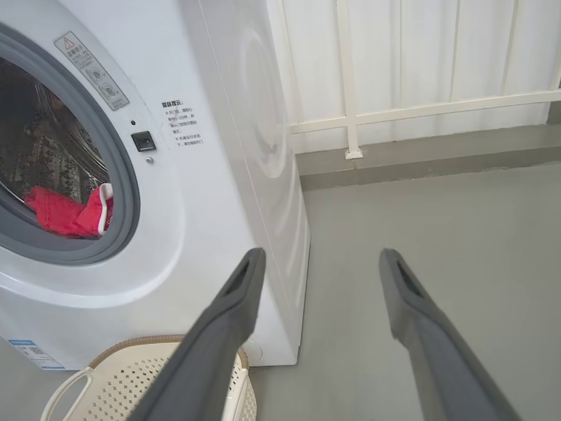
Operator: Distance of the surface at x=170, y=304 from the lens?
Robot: It's 49.0 cm away.
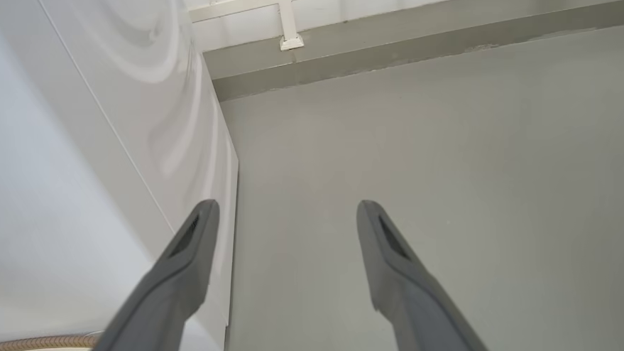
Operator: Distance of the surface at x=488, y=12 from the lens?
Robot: It's 113.5 cm away.
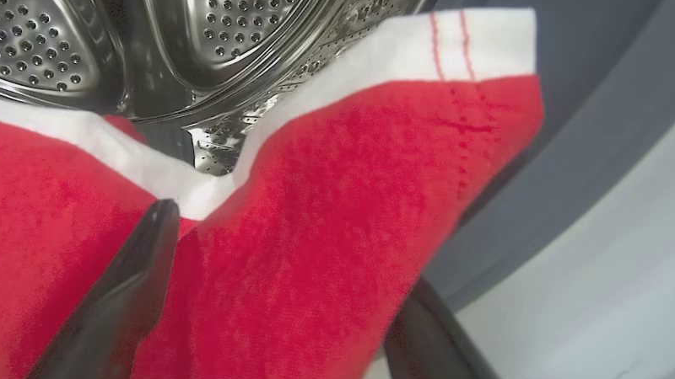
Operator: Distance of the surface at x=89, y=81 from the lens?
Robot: It's 38.9 cm away.
